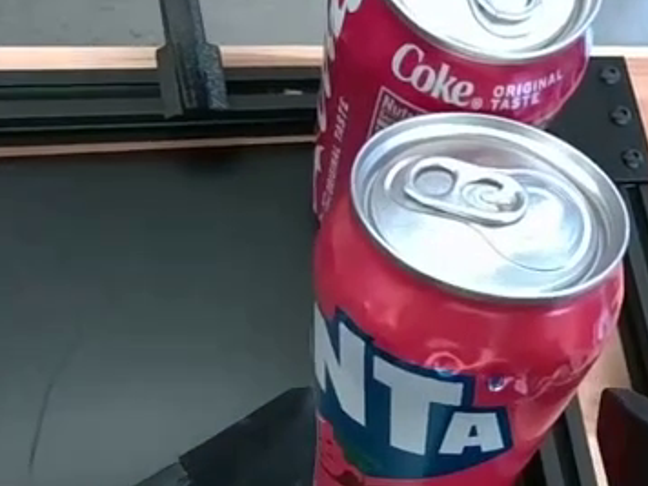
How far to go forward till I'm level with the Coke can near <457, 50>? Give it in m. Only counting the approach direction, the Coke can near <457, 50> is forward of the fingertip plane by 0.039 metres.
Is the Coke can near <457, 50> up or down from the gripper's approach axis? In the tool frame, the vertical direction toward the Coke can near <457, 50> is up.
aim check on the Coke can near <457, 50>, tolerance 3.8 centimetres nope
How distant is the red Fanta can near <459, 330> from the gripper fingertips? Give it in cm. The gap between the jaw tips and the red Fanta can near <459, 330> is about 2.0 centimetres.
